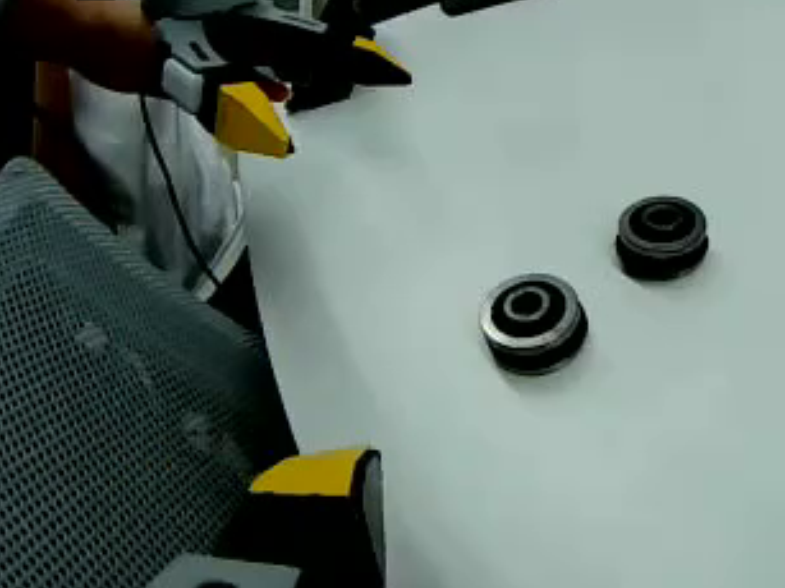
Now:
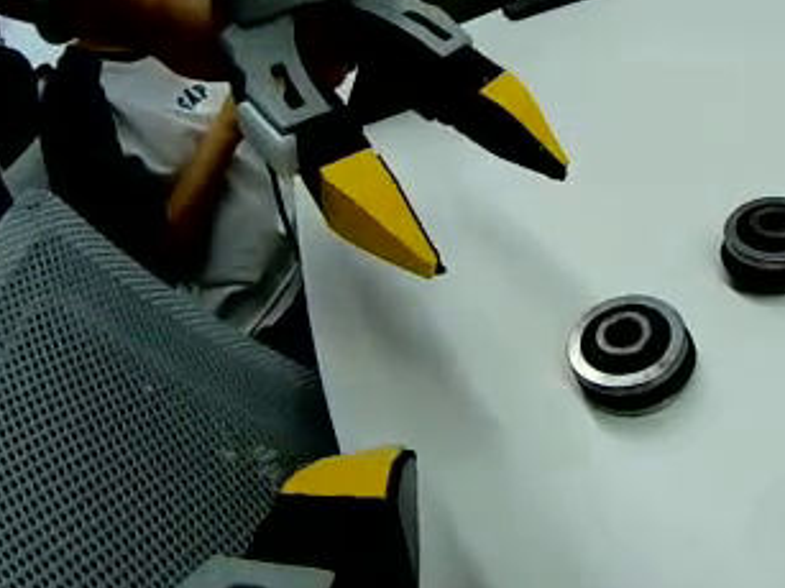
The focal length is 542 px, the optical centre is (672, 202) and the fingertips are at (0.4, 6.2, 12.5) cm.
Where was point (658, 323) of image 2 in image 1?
[556, 297]
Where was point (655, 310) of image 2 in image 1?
[554, 286]
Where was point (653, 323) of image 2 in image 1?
[552, 297]
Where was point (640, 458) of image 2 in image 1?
[537, 413]
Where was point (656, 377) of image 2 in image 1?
[551, 341]
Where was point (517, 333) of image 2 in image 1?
[435, 297]
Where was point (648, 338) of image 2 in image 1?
[546, 309]
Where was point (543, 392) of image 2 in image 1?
[455, 349]
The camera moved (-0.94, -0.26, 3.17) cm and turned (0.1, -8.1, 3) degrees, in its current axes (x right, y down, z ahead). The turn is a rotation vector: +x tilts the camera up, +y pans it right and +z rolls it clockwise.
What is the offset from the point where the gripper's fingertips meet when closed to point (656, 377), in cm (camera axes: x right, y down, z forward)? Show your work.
Same point in image 1: (551, 341)
Lens distortion: small
Corrected for the turn = (551, 341) rotated by (-0.1, 8.1, -3) degrees = (637, 343)
Disparity in y = 343 - 377 = -34 px
Pixels from centre = 343 - 202 = 141 px
Depth = (focal length * move down - pixels from centre * move ahead) / disparity = (542 * (-0.26) - 141 * 3.17) / (-34) = (-140.92 - 446.97) / (-34) = -587.89 / (-34) = 17.3 cm
Right of the camera: about -0.5 cm
Down from the camera: about 5.8 cm
From the fingertips = (right, down, depth) - fingertips = (-0.5, 5.8, 17.3) - (0.4, 6.2, 12.5) = (-0.9, -0.4, 4.8) cm
Is that point where the fingertips would close? no
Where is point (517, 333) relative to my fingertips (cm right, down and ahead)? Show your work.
Same point in image 1: (435, 297)
Lens distortion: too large to triangulate
Depth by eye: about 21.0 cm
Right of the camera: about -6.3 cm
Down from the camera: about 5.3 cm
From the fingertips = (right, down, depth) - fingertips = (-6.3, 5.3, 21.0) - (0.4, 6.2, 12.5) = (-6.7, -0.9, 8.5) cm
Is that point where the fingertips would close? no
